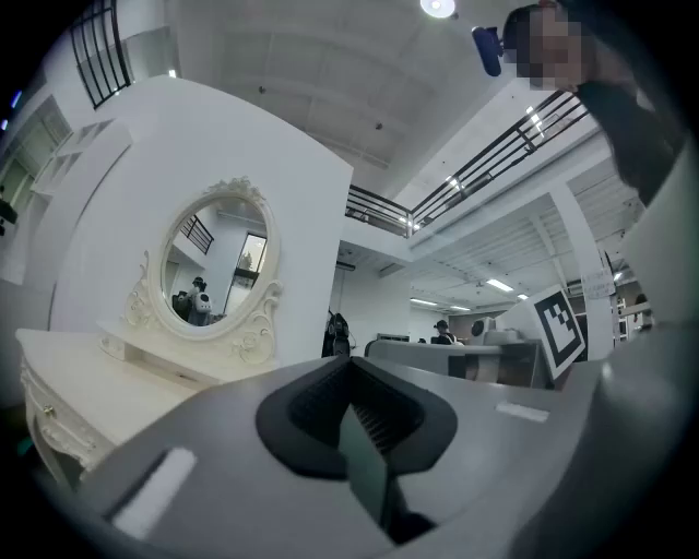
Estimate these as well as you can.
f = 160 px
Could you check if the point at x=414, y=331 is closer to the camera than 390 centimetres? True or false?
false

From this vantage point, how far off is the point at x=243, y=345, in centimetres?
Somewhere near 48.7 centimetres.

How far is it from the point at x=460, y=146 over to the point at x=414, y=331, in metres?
Close to 5.038 metres.

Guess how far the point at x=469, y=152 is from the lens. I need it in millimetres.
2508 millimetres or so.

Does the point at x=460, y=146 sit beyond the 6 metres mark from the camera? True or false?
false

